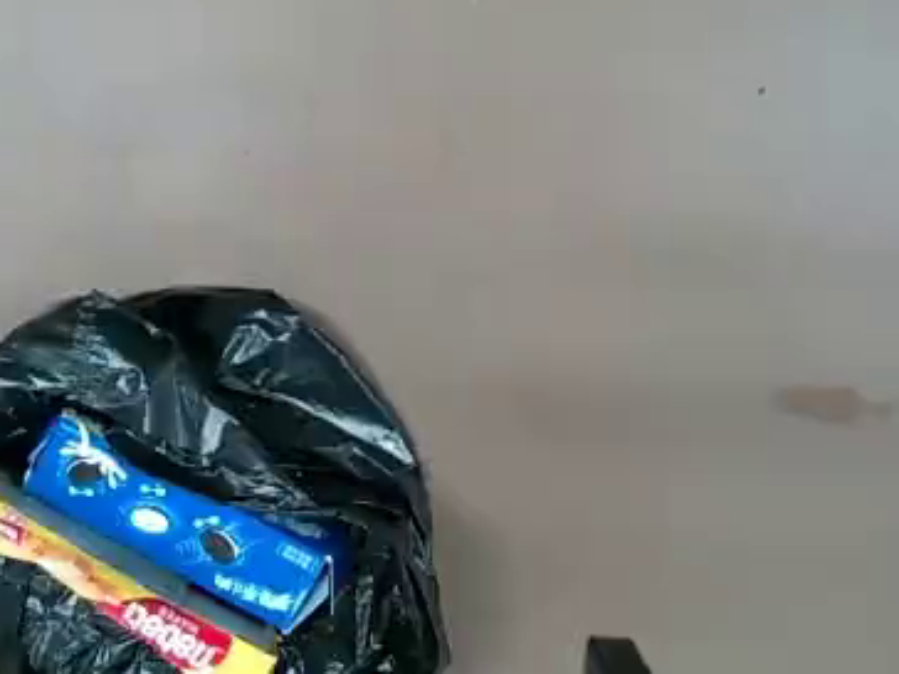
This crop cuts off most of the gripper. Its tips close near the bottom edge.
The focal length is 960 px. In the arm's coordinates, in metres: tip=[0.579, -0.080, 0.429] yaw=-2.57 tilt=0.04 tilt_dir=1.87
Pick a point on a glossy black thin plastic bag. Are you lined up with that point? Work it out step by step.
Glossy black thin plastic bag: pixel (218, 388)
Where the gripper would land: (364, 306)
Error right in the picture ~ -0.078 m
Error up in the picture ~ -0.036 m
Picture right, in the arm's axes = (cos(yaw), sin(yaw)) = (cos(-2.57), sin(-2.57)) = (-0.841, -0.541)
Picture up, in the arm's axes = (-sin(yaw), cos(yaw)) = (0.541, -0.841)
Move = error right * picture right + error up * picture up = -0.078 * (-0.841, -0.541) + (-0.036) * (0.541, -0.841) = (0.046, 0.072) m
Goal = tip + move = (0.579, -0.080) + (0.046, 0.072) = (0.625, -0.008) m
Distance to move = sqrt(0.046**2 + 0.072**2) = 0.085 m
Lined up (within 0.02 m)? 0.085 >= 0.02, so no
